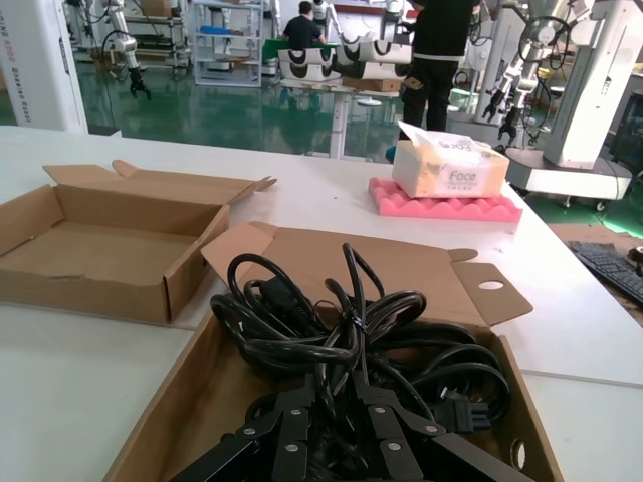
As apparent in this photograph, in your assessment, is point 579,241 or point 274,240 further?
point 579,241

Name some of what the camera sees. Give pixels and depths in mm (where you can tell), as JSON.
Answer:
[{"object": "cord", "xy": [331, 315]}, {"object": "box", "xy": [166, 417], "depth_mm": 249}]

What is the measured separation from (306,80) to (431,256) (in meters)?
1.580

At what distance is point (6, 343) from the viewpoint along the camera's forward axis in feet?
1.123

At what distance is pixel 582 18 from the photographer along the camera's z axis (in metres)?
1.865

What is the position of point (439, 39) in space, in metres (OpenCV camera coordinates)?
(0.708, -1.242, 2.383)

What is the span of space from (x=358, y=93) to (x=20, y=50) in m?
1.674

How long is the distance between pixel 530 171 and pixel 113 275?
2.197 meters

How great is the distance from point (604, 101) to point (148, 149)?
2204 mm

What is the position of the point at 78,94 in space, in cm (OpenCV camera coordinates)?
(-135.7, -82.2, 215.9)

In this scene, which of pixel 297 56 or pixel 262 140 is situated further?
pixel 262 140

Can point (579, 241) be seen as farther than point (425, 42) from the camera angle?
No

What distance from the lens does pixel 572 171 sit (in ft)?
6.869

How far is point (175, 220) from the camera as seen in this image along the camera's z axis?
515 millimetres

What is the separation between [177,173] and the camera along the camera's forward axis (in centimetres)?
70.4

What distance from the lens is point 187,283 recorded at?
0.392 m

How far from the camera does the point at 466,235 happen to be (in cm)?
56.7

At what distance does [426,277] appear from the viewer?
43.4cm
